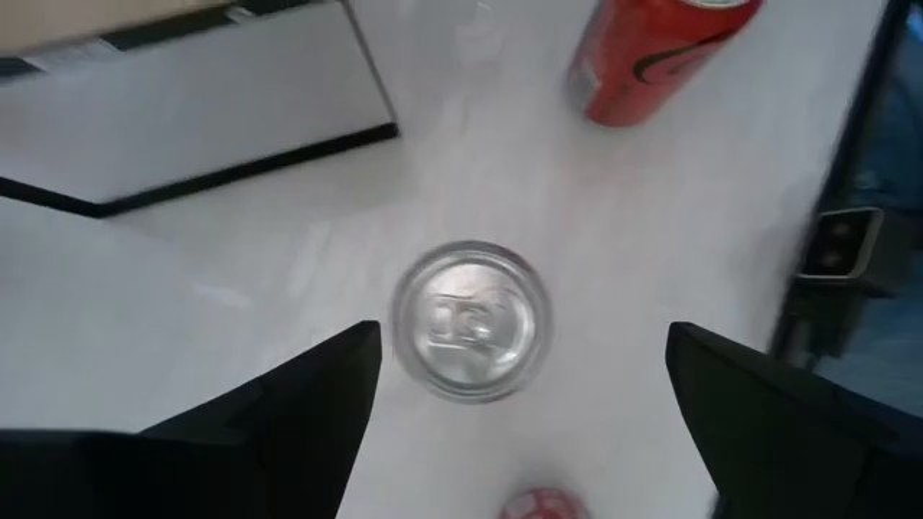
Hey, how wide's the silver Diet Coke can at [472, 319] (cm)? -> roughly 5.8 cm
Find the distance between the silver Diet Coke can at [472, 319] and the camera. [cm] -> roughly 17.1 cm
